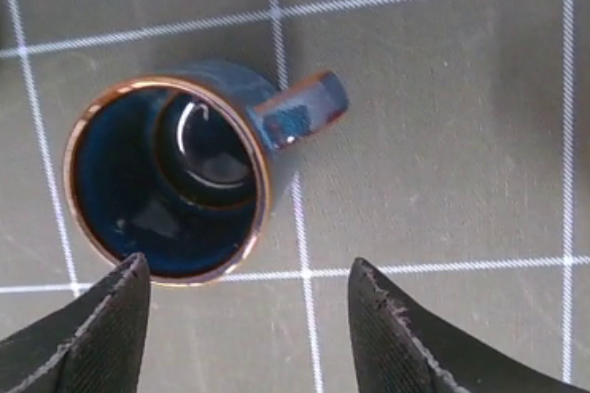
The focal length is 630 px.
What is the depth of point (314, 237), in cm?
26.3
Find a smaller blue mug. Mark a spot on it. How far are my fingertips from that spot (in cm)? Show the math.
Where the fingertips would meet: at (246, 275), depth: about 14.9 cm
Smaller blue mug: at (180, 159), depth: about 25.1 cm
Ahead = object depth - fingertip depth = 25.1 - 14.9 = 10.2 cm
Right of the fingertips: about -2.9 cm
Down from the fingertips: about -3.4 cm
Straight-line distance = sqrt(ahead^2 + right^2 + down^2) = sqrt(10.2^2 + (-2.9)^2 + (-3.4)^2) = 11.1 cm
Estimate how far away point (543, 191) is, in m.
0.240
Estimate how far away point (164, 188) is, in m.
0.236
